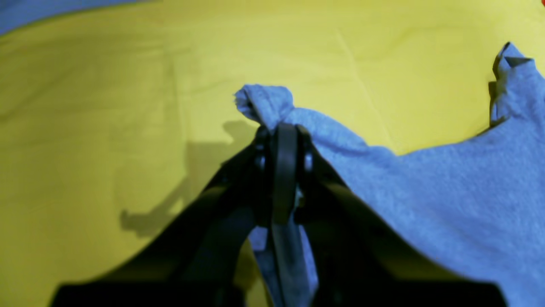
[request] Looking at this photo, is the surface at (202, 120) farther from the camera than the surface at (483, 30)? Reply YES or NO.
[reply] NO
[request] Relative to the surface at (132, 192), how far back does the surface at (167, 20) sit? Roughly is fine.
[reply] 8 centimeters
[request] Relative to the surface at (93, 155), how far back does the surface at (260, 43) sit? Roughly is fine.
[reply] 7 centimeters
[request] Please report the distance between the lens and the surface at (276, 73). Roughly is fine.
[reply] 29 centimeters
